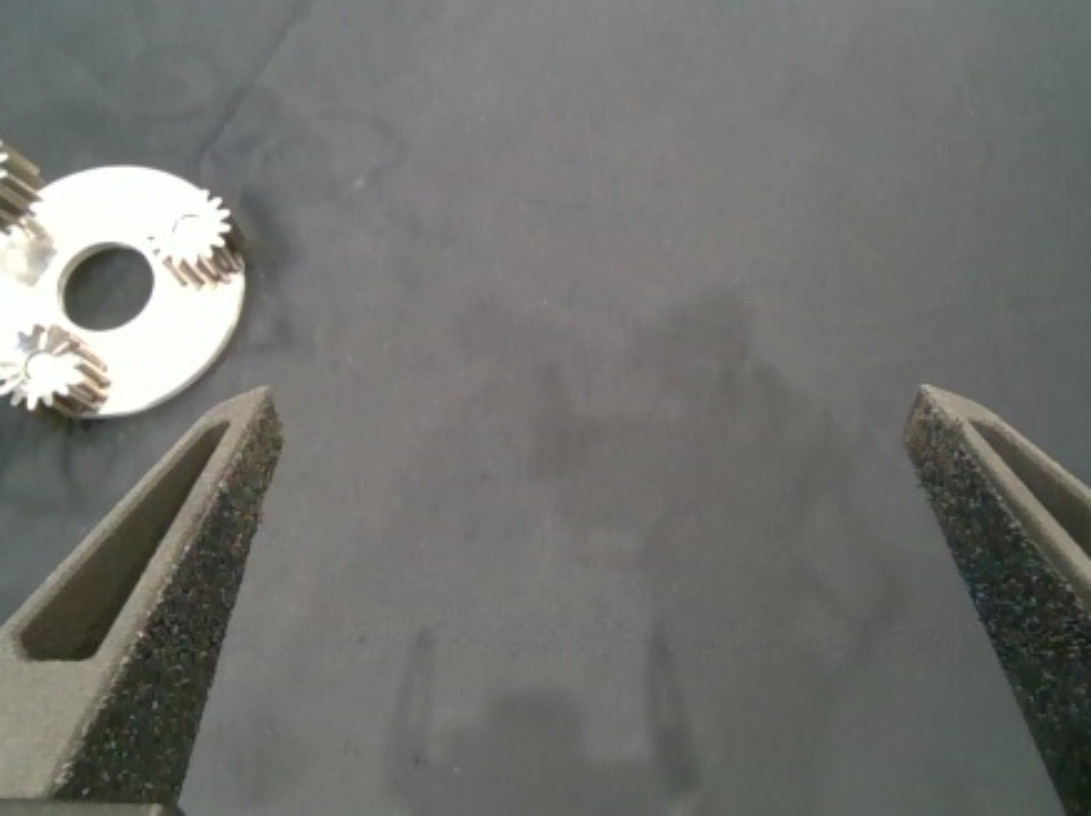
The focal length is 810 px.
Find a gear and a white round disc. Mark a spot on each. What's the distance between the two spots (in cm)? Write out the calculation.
Gear: at (53, 373), depth ~ 40.0 cm
White round disc: at (116, 203), depth ~ 42.9 cm
Gap in the image plane ~ 9.5 cm
Depth gap = 42.9 - 40.0 = 2.9 cm
Distance = sqrt(gap in the image plane**2 + depth gap**2) = sqrt(9.5**2 + 2.9**2) = 9.9 cm
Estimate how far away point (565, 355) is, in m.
0.408
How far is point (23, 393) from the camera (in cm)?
40.0
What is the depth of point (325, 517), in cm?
38.7
